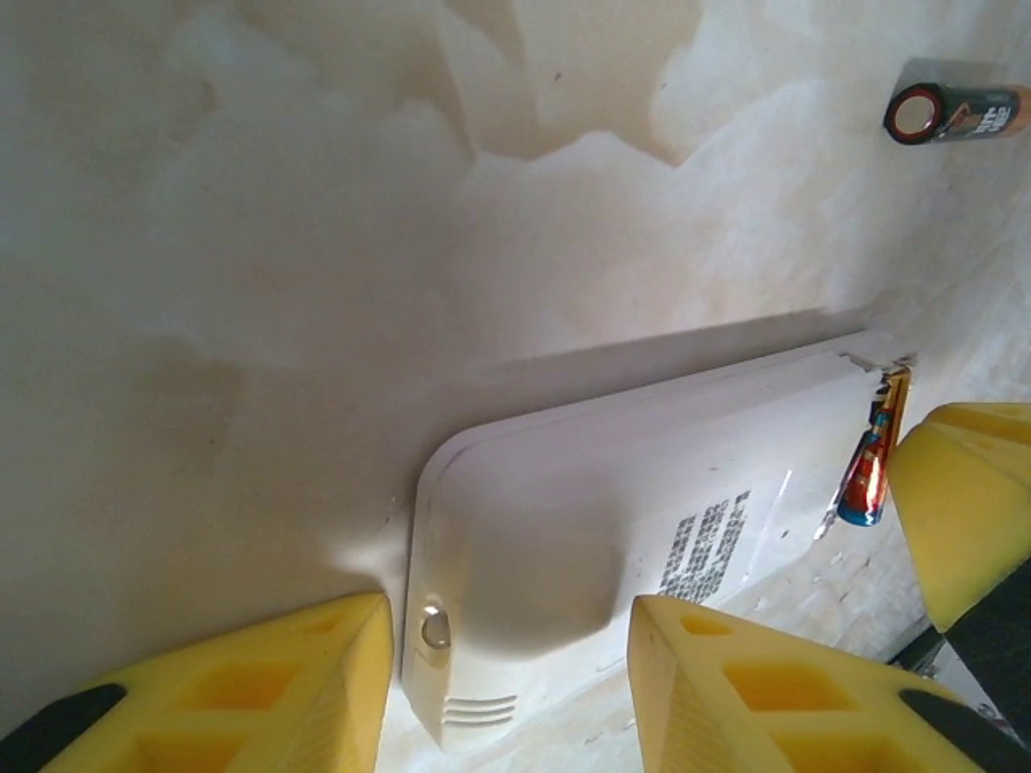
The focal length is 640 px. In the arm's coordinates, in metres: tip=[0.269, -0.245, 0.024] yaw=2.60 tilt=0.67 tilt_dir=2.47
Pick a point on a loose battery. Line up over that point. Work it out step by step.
Loose battery: pixel (954, 113)
Going straight down, the gripper lands at: (510, 623)
Error right in the image ≈ 0.095 m
Error up in the image ≈ 0.064 m
Image right, in the arm's axes = (cos(yaw), sin(yaw)) = (cos(2.60), sin(2.60)) = (-0.857, 0.516)
Image up, in the arm's axes = (-sin(yaw), cos(yaw)) = (-0.516, -0.857)
Move = error right · image right + error up · image up = 0.095 · (-0.857, 0.516) + 0.064 · (-0.516, -0.857) = (-0.114, -0.006) m
Goal = tip + move = (0.269, -0.245) + (-0.114, -0.006) = (0.155, -0.251) m
Distance to move = √((-0.114)² + (-0.006)²) = 0.114 m
Lined up before moving (within 0.02 m)? 0.114 ≥ 0.02, so no
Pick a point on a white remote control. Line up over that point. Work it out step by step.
White remote control: pixel (645, 500)
Going straight down, the gripper lands at: (510, 623)
Error right in the image ≈ 0.017 m
Error up in the image ≈ 0.021 m
Image right, in the arm's axes = (cos(yaw), sin(yaw)) = (cos(2.60), sin(2.60)) = (-0.857, 0.516)
Image up, in the arm's axes = (-sin(yaw), cos(yaw)) = (-0.516, -0.857)
Move = error right · image right + error up · image up = 0.017 · (-0.857, 0.516) + 0.021 · (-0.516, -0.857) = (-0.025, -0.009) m
Goal = tip + move = (0.269, -0.245) + (-0.025, -0.009) = (0.244, -0.254) m
Distance to move = √((-0.025)² + (-0.009)²) = 0.027 m
Lined up before moving (within 0.02 m)? 0.027 ≥ 0.02, so no
